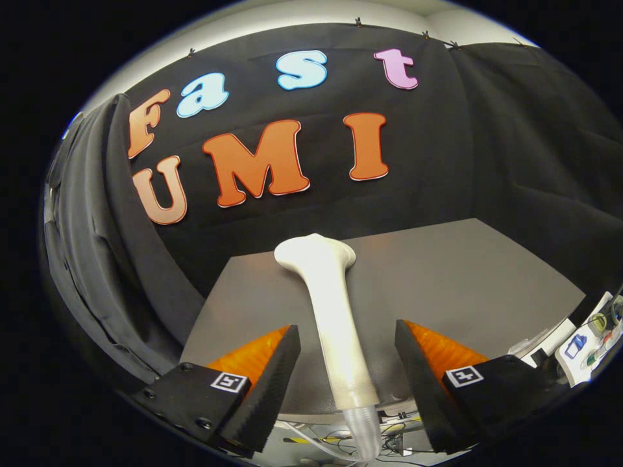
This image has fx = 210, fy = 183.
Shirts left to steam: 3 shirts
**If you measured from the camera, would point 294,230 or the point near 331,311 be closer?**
the point near 331,311

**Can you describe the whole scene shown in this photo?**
A fisheye view looks over a dark grey tabletop with a long cream-white object lying on it, its wide end pointing away from the camera. Two black gripper fingers with orange inner parts and square markers reach in from the bottom. Behind the table, black cloth hangs as a backdrop with colourful letters spelling "Fast UMI".

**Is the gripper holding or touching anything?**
No, its two fingers are open and there is a gap on each side of the object between them.

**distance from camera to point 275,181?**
0.743 meters

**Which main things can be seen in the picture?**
Cream-white long object, grey tabletop, black cloth, colourful letters, gripper fingers, cables

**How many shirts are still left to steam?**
There are 3 shirts left to steam.

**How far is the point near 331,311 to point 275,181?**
0.655 meters

